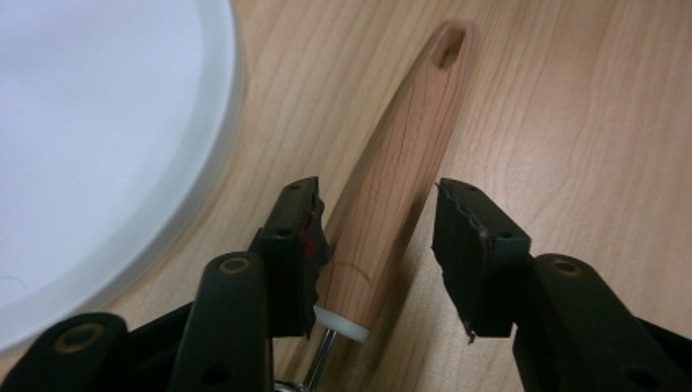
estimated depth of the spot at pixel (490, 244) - 7.0 centimeters
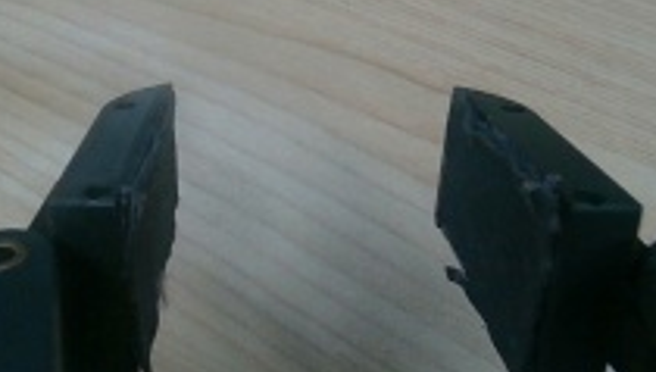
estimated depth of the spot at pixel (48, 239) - 7.0 centimeters
